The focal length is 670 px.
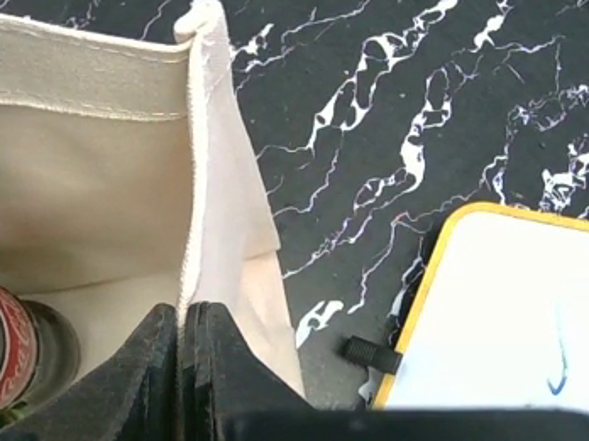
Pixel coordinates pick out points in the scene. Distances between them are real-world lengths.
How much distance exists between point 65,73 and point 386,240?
286 mm

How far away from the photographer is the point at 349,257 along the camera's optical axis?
0.42 metres

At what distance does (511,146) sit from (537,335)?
0.468 feet

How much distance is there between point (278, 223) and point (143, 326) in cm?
29.1

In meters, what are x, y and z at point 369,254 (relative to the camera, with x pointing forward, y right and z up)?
(0.419, 0.045, -0.021)

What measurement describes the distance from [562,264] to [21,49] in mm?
299

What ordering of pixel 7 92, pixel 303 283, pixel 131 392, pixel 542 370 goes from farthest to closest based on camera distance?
pixel 303 283
pixel 542 370
pixel 7 92
pixel 131 392

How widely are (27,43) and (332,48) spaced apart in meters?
0.31

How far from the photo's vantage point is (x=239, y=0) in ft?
1.46

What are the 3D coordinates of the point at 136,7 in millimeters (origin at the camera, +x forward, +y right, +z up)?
(434, -105, 141)

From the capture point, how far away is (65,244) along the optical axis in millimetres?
282

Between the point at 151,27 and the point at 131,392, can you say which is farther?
the point at 151,27

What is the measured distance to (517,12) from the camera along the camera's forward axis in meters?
0.47

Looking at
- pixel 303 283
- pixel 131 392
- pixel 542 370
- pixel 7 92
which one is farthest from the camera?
pixel 303 283

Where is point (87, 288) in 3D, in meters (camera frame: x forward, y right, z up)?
(0.356, -0.114, -0.037)

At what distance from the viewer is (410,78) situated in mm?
449

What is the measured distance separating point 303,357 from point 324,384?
0.065ft

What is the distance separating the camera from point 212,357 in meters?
0.10

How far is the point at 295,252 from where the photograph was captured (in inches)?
16.24

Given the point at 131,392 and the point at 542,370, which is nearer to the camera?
the point at 131,392

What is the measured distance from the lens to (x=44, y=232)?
0.27 metres

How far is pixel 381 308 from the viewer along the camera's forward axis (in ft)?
1.35

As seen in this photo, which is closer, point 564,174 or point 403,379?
point 403,379
